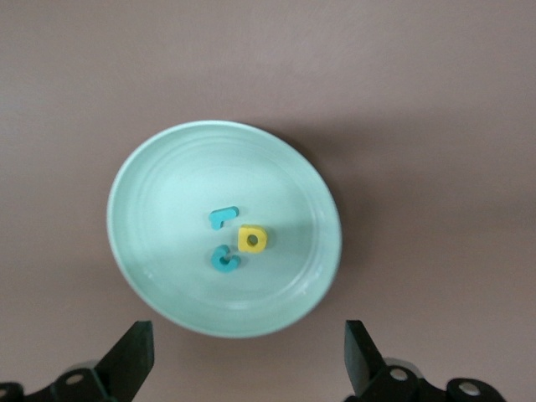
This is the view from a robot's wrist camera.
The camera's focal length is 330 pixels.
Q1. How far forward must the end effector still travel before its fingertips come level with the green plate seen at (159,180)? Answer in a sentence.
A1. Counting only the direction the gripper points, the green plate seen at (159,180) is ahead of the jaw tips by 11.7cm.

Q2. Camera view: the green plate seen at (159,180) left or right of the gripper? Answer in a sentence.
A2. To grasp the green plate seen at (159,180), the jaws have to slide left.

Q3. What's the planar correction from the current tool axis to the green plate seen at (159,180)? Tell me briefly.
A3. Move the gripper 8.4cm left and 7.3cm up.

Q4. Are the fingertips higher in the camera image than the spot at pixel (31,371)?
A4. Yes.

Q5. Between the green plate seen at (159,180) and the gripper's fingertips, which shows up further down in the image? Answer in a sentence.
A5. The gripper's fingertips are further down in the image.

